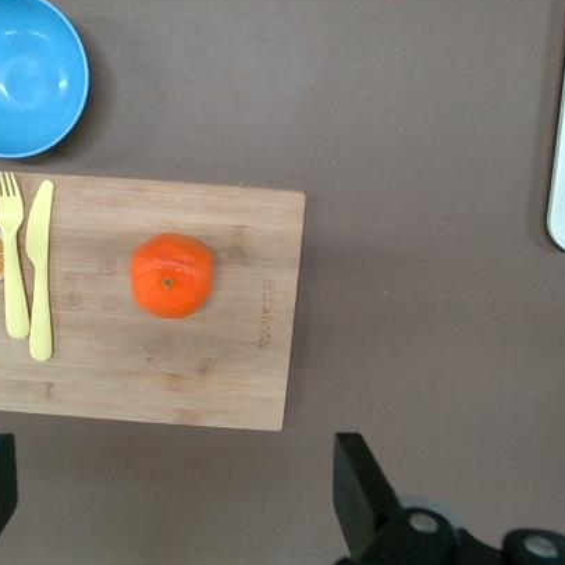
side-to-side offset of the orange located at (170,269) from fingertips left: 23 mm
Give the along-axis distance from the fingertip plane to the orange located at (170,269). 282 mm
Which way, up or down in the wrist camera picture, should the jaws move so they point straight at the orange located at (170,269)? up
